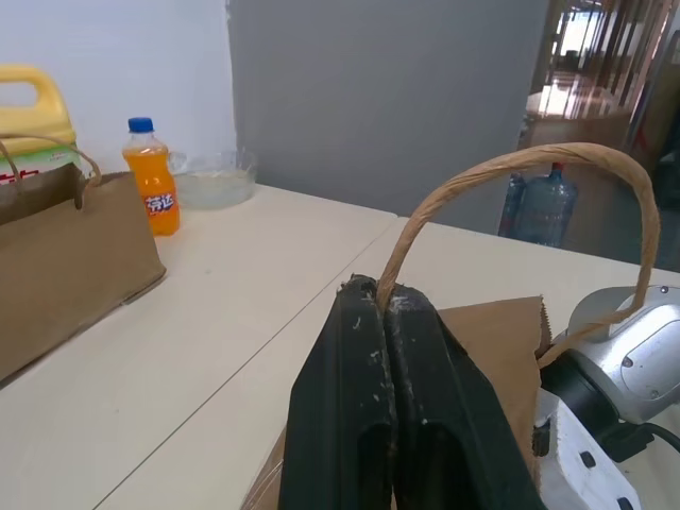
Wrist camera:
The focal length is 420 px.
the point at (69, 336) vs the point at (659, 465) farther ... point at (69, 336)
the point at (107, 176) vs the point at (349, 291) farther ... point at (107, 176)
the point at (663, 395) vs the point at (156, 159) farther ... point at (156, 159)
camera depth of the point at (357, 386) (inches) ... 2.4
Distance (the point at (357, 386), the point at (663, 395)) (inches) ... 8.5
